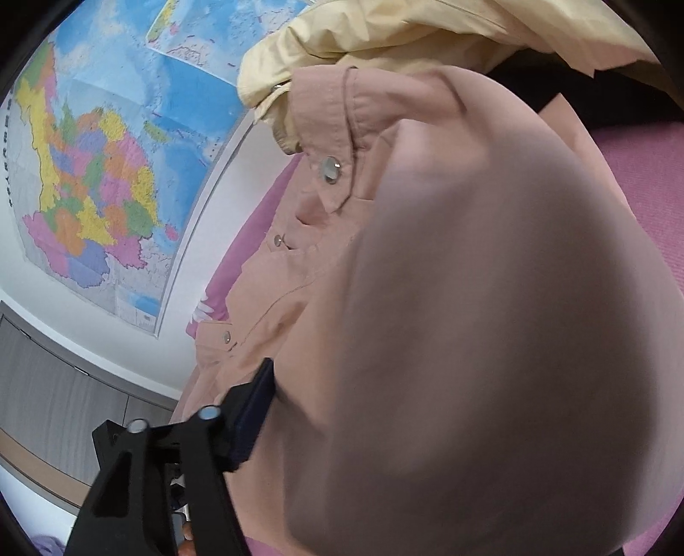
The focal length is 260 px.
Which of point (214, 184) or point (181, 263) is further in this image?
point (181, 263)

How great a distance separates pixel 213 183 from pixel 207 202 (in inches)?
1.39

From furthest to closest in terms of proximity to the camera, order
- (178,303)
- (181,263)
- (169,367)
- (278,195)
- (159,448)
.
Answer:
(169,367)
(178,303)
(181,263)
(278,195)
(159,448)

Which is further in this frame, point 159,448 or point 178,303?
point 178,303

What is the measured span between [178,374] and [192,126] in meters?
1.072

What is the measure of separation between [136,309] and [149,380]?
2.806 feet

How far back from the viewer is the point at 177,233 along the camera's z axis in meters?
0.374

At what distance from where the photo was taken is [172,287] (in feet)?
1.602

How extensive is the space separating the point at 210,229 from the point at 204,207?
0.044 meters

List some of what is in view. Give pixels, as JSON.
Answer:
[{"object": "wall map", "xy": [98, 162]}]

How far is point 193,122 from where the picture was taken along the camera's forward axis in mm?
232

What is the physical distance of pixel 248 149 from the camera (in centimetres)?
27.8

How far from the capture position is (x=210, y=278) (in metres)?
0.472

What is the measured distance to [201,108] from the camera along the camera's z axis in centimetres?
22.0

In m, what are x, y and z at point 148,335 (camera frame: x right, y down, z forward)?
(-0.634, 0.134, 0.672)

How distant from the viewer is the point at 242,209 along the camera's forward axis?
35.1 centimetres

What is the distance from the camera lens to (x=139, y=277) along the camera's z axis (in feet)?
1.495

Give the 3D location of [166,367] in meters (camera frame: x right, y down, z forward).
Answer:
(-0.757, 0.313, 0.903)
